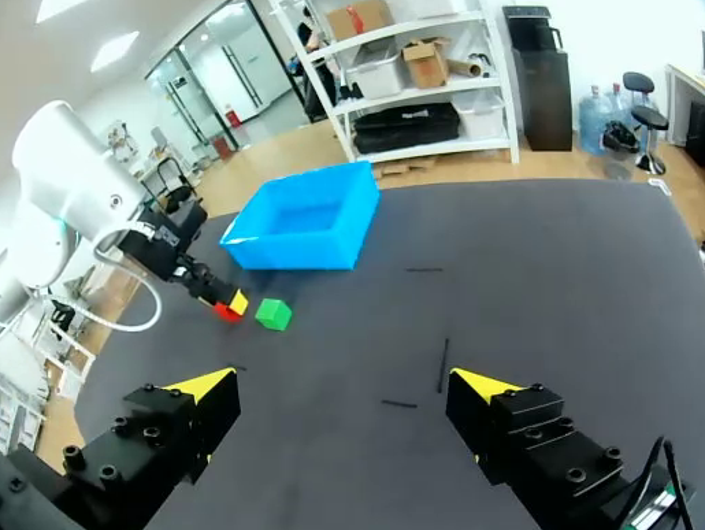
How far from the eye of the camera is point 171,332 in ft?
1.506

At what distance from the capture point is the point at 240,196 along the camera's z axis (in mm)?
2663

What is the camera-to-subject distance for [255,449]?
0.853 ft

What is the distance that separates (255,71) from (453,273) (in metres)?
4.075

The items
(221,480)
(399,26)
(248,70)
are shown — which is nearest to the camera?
(221,480)

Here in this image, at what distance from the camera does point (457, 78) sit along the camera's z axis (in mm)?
1324

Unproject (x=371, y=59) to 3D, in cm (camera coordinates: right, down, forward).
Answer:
(10.8, -117.6, 135.3)

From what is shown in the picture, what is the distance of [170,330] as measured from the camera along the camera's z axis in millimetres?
462

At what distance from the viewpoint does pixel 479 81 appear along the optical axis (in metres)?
1.241

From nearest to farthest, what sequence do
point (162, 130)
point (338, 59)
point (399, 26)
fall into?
point (399, 26)
point (338, 59)
point (162, 130)

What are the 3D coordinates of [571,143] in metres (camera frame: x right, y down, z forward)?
(1.423, -0.811, 1.366)

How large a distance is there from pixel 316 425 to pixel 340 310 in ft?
0.470

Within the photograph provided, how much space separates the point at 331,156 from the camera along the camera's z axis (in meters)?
2.444

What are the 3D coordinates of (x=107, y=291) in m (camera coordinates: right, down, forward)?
(-2.808, 0.270, 2.434)

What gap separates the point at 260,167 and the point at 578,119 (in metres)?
3.025

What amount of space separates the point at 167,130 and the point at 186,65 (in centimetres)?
122.6

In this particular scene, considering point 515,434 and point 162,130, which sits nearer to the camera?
point 515,434

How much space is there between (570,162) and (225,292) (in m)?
1.945

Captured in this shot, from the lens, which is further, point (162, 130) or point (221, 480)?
point (162, 130)

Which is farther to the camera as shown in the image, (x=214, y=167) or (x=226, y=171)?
(x=214, y=167)

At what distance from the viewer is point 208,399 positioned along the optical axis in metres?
0.083

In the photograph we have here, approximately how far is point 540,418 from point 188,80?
507.4 centimetres

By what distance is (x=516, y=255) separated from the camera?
0.305m
